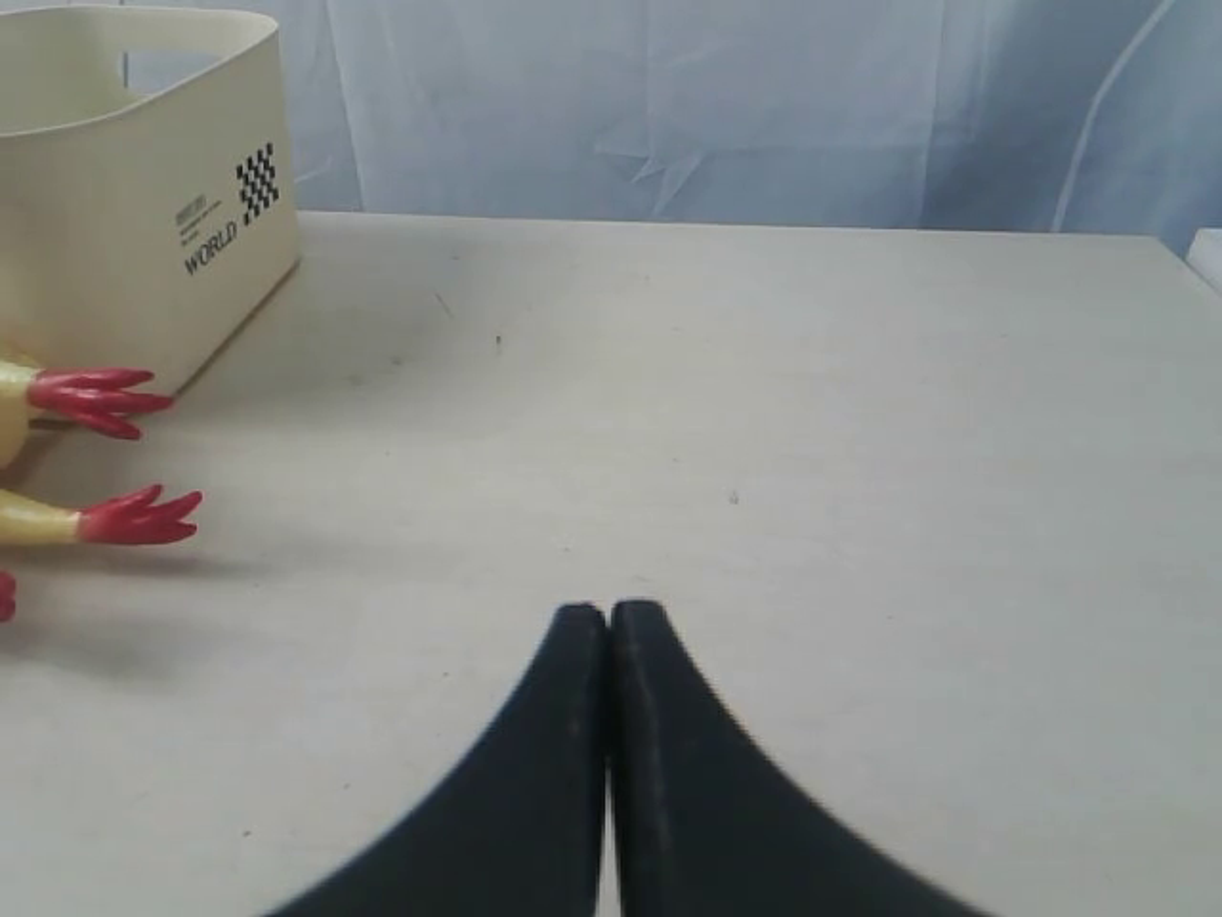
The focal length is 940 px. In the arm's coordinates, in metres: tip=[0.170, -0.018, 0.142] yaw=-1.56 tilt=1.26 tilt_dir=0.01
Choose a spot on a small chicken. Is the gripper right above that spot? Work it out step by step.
Small chicken: at (96, 400)
Spot straight below the gripper: below the image
Error right in the image ≈ -0.183 m
Error up in the image ≈ 0.200 m
Image right, in the arm's axes = (cos(yaw), sin(yaw)) = (cos(-1.56), sin(-1.56)) = (0.011, -1.000)
Image up, in the arm's axes = (-sin(yaw), cos(yaw)) = (1.000, 0.011)
Move = error right × image right + error up × image up = -0.183 × (0.011, -1.000) + 0.200 × (1.000, 0.011) = (0.198, 0.185) m
New position = tip + move = (0.170, -0.018) + (0.198, 0.185) = (0.368, 0.167) m
Length of the move = √(0.198² + 0.185²) = 0.271 m
Lined up (within 0.02 m)? 0.271 ≥ 0.02, so no
